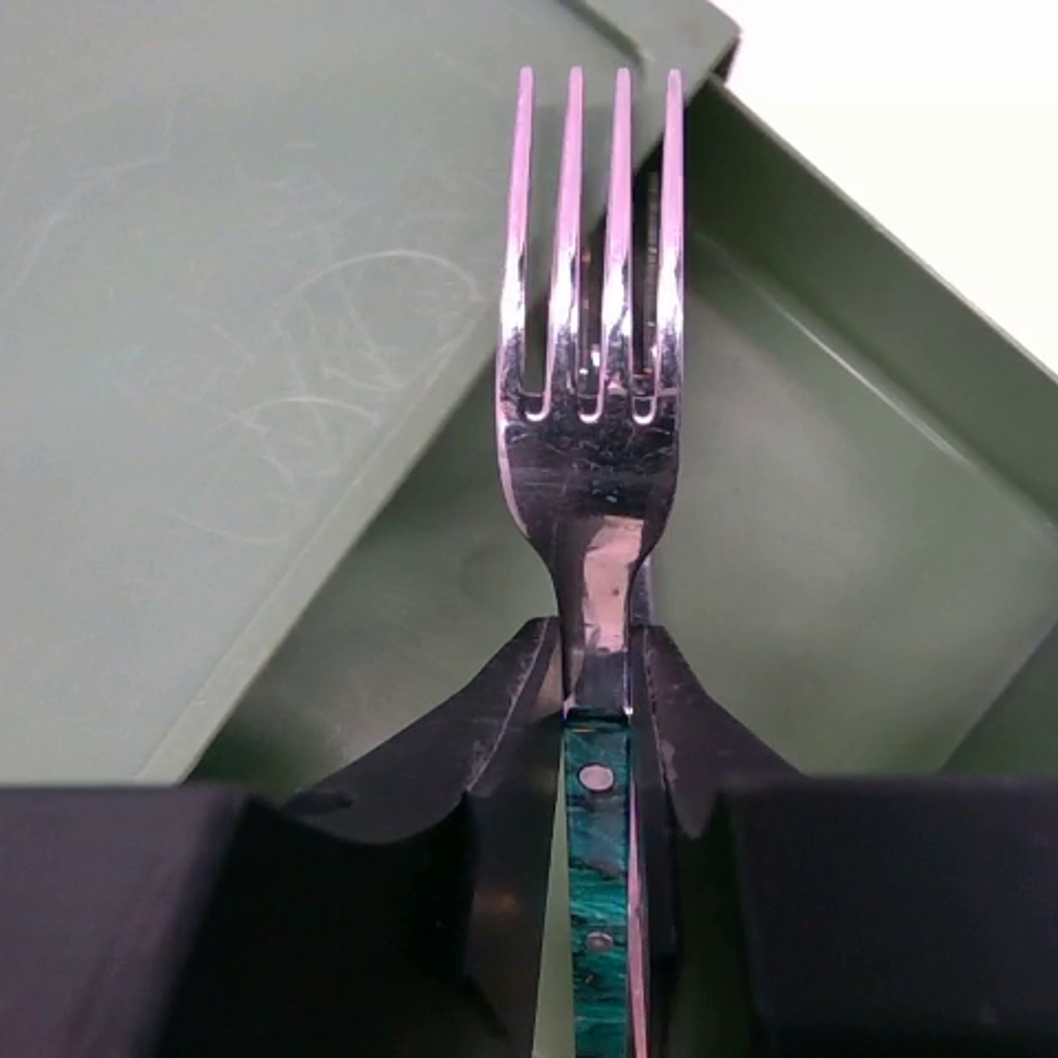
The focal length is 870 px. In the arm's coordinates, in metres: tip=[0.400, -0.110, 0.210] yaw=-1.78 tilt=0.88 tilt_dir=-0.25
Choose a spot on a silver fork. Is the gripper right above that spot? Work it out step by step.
Silver fork: pixel (587, 461)
Spot straight below the gripper: (598, 640)
Gap right in the image ≈ -0.002 m
Gap up in the image ≈ 0.029 m
Image right, in the arm's axes = (cos(yaw), sin(yaw)) = (cos(-1.78), sin(-1.78)) = (-0.208, -0.978)
Image up, in the arm's axes = (-sin(yaw), cos(yaw)) = (0.978, -0.208)
Move = gap right · image right + gap up · image up = -0.002 · (-0.208, -0.978) + 0.029 · (0.978, -0.208) = (0.029, -0.004) m
New position = tip + move = (0.400, -0.110) + (0.029, -0.004) = (0.429, -0.114) m
Length of the move = √(0.029² + (-0.004)²) = 0.029 m
Lined up (within 0.02 m)? 0.029 ≥ 0.02, so no
